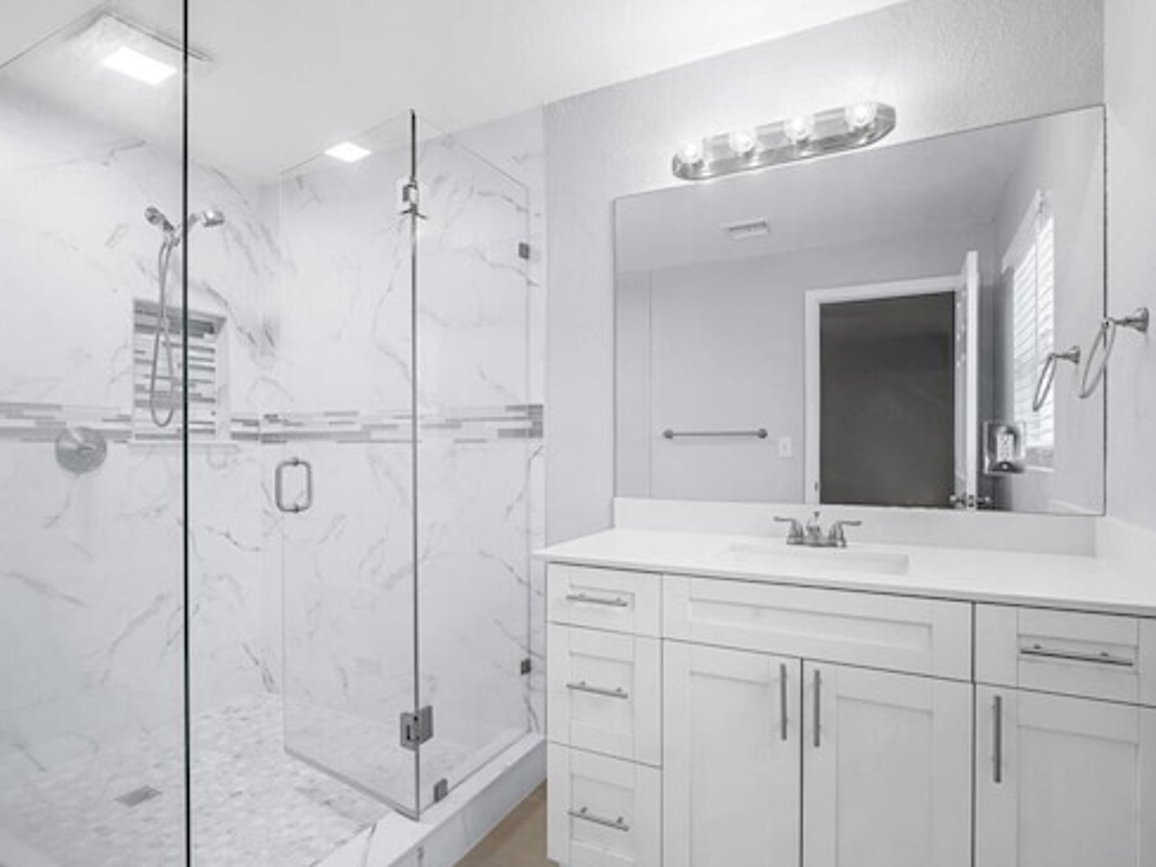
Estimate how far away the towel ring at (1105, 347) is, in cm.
157.5
